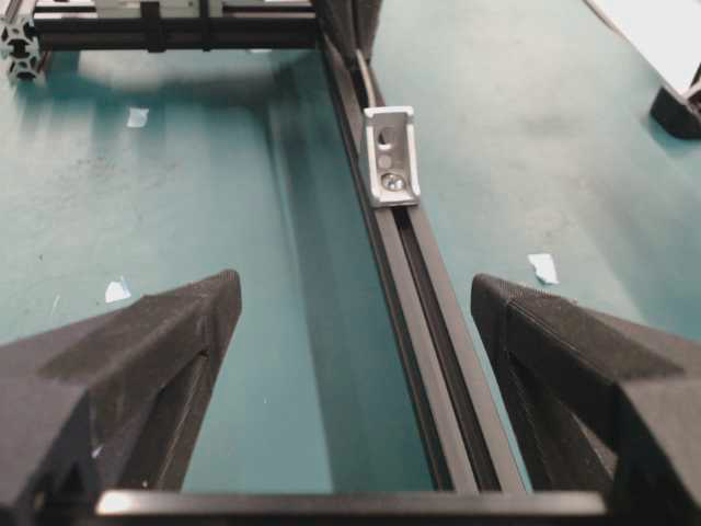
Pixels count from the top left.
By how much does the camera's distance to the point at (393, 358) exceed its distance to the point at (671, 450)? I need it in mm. Looks like 169mm.
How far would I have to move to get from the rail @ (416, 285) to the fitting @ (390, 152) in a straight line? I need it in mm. Around 58mm, point to point.
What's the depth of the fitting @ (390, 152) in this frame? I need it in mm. 260mm.
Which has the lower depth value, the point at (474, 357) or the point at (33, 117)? The point at (474, 357) is nearer.
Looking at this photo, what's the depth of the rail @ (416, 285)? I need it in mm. Looks like 229mm.
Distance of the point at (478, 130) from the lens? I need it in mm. Looks like 366mm.
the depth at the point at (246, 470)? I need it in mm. The point at (246, 470) sits about 215mm away.
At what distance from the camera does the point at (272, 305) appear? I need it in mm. The point at (272, 305) sits about 266mm away.
